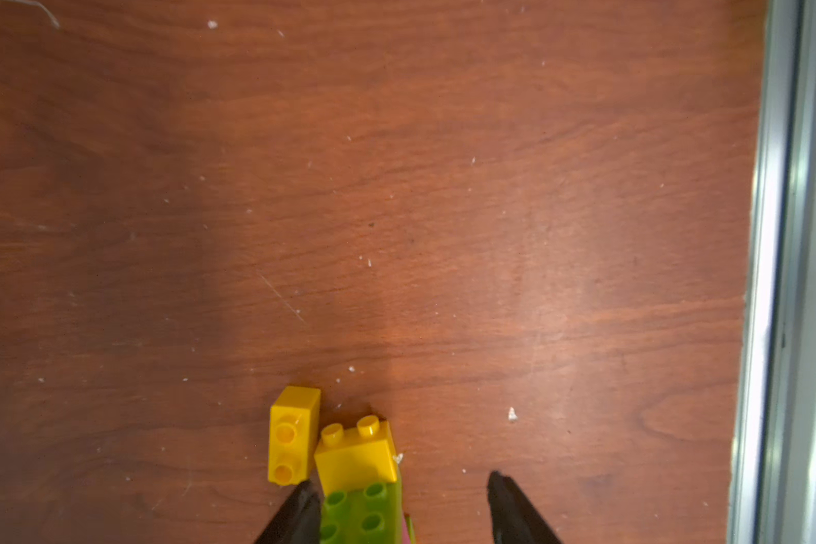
| lens-to-yellow lego brick at (294, 416) distance | 0.141 metres |
| the yellow lego brick at (294, 416) span across | 0.019 metres |
